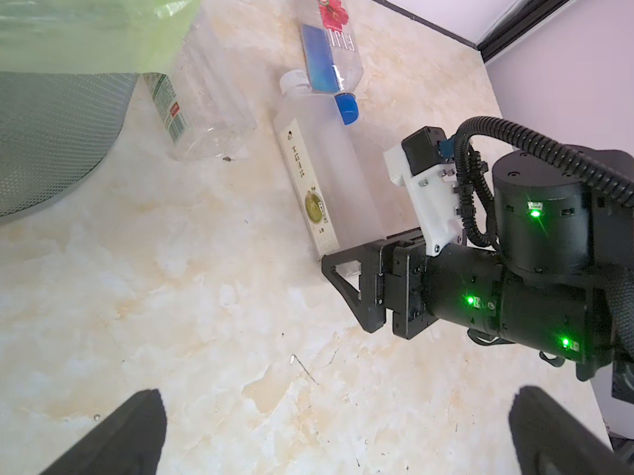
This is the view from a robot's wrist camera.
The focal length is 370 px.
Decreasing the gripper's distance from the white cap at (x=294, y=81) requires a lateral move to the left.
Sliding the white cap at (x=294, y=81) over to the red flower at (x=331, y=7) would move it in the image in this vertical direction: up.
